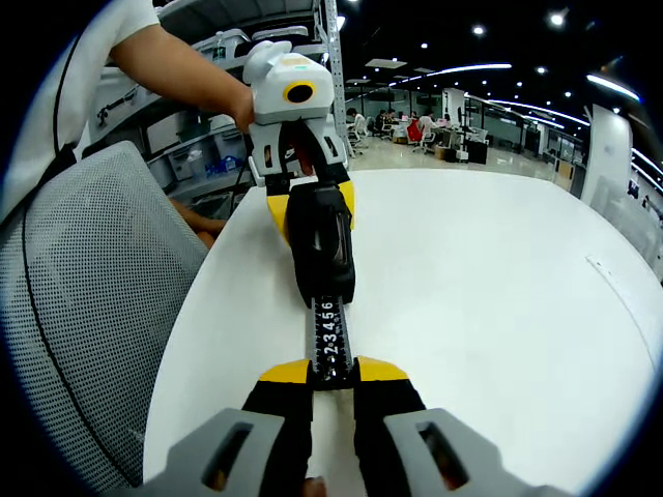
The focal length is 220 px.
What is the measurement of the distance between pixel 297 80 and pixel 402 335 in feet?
0.72

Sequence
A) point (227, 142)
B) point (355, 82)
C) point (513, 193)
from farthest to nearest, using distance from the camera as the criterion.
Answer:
point (355, 82), point (227, 142), point (513, 193)

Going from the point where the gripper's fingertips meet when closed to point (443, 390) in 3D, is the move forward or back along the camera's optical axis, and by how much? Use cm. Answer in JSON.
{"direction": "back", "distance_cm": 1.9}

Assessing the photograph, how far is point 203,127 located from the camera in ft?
3.45

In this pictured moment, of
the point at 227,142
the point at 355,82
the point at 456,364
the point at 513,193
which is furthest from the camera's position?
the point at 355,82

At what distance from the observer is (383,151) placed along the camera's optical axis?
154.86 inches

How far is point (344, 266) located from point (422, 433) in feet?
0.41

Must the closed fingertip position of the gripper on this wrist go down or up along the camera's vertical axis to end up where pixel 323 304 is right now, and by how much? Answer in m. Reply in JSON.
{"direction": "up", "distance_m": 0.025}

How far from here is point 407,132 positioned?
13.558 ft

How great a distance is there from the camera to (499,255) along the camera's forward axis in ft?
0.68

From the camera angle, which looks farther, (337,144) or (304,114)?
(337,144)

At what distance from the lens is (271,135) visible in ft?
0.61

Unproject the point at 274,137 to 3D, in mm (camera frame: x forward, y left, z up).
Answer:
(188, 61, 117)

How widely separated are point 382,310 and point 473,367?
0.279ft

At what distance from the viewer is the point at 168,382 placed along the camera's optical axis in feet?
0.37

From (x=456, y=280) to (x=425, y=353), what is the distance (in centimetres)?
8.8

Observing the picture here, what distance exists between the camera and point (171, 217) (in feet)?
0.72

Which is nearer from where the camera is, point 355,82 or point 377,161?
point 377,161

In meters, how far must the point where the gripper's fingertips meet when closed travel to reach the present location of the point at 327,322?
0.03

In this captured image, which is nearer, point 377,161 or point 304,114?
point 304,114

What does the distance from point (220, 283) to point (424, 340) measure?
20.0 cm

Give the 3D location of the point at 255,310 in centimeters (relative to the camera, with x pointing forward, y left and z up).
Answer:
(17.6, 6.9, -4.7)

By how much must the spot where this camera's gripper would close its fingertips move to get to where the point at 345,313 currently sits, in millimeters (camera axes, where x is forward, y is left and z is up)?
(43, -4, 17)

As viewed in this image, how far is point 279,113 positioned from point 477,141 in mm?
4652

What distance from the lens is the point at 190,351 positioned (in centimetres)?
13.8

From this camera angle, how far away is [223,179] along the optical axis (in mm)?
905

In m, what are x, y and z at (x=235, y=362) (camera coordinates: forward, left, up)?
(0.134, 0.073, -0.078)
